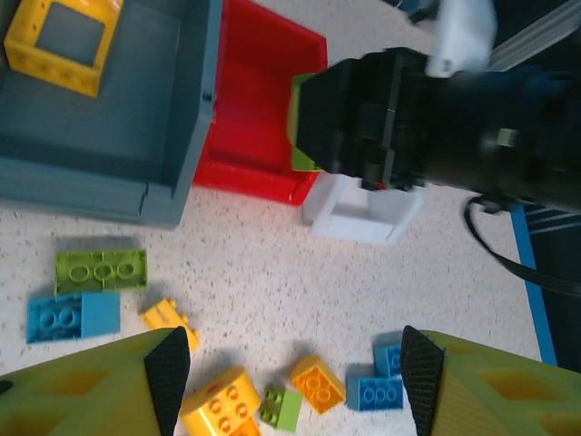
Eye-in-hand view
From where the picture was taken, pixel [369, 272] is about 17.0 inches away.
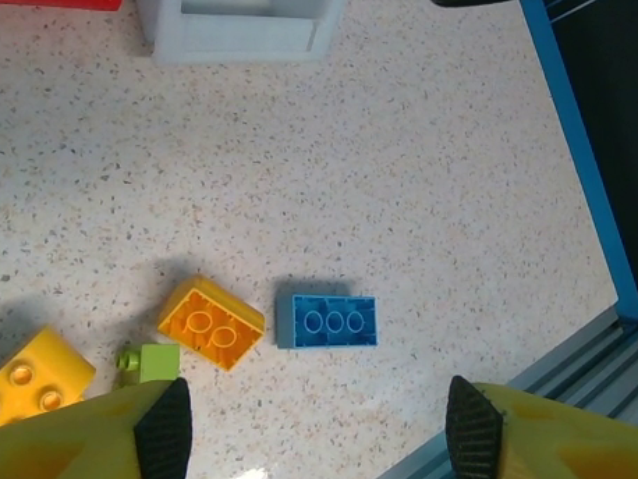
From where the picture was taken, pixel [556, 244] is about 20.9 inches away.
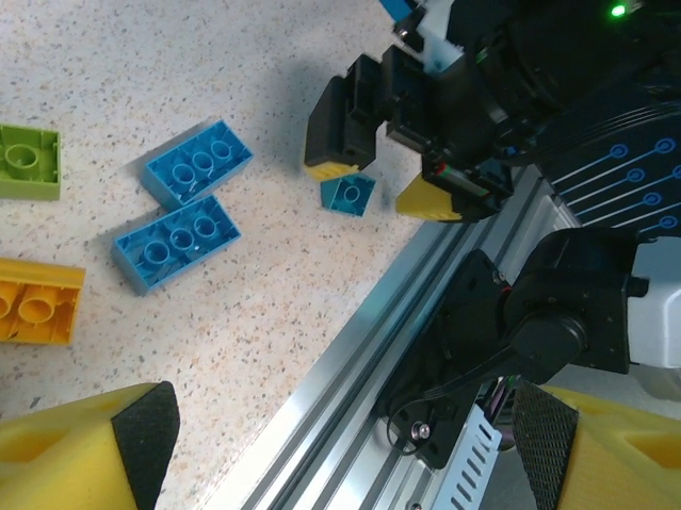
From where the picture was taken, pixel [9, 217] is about 8.2 inches away.
